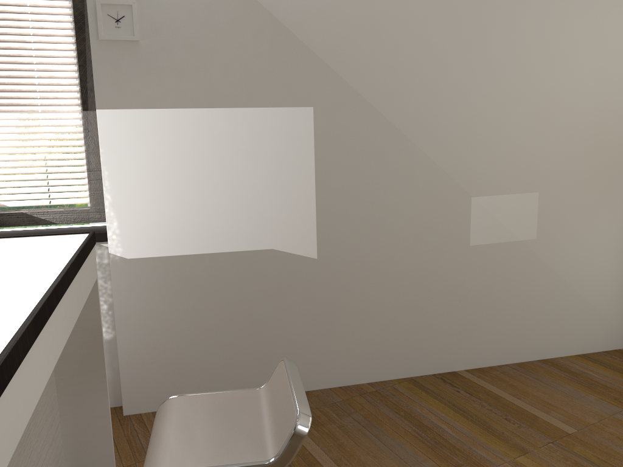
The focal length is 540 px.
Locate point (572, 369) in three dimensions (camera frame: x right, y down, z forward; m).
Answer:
(1.68, 0.87, 3.46)

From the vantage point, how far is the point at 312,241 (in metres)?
3.04

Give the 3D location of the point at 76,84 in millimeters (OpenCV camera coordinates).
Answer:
(-1243, -789, 2860)

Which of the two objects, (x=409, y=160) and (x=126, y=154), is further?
(x=409, y=160)

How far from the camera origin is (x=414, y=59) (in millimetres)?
2985

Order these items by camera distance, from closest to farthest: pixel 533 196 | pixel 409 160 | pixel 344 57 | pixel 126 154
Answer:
pixel 126 154
pixel 344 57
pixel 409 160
pixel 533 196

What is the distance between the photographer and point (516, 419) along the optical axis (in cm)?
288

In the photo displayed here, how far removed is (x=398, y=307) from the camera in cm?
326

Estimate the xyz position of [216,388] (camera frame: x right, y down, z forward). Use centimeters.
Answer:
(-54, 88, 307)

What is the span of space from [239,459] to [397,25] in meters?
2.40

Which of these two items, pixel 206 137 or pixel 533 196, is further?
pixel 533 196

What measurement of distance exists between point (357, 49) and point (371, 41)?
0.09 meters

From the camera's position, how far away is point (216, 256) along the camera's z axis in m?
2.92

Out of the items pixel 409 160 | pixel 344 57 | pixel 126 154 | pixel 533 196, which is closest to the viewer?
pixel 126 154

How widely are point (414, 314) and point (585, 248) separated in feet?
4.09

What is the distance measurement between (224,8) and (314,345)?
6.24 feet

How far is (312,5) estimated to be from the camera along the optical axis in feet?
9.16

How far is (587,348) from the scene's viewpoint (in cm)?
368

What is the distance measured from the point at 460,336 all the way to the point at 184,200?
1900 millimetres

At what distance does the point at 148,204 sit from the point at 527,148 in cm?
223

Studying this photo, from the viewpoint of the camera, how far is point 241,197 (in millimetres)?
2895

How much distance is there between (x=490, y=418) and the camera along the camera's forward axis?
290 centimetres

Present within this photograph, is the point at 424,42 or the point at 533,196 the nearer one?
the point at 424,42
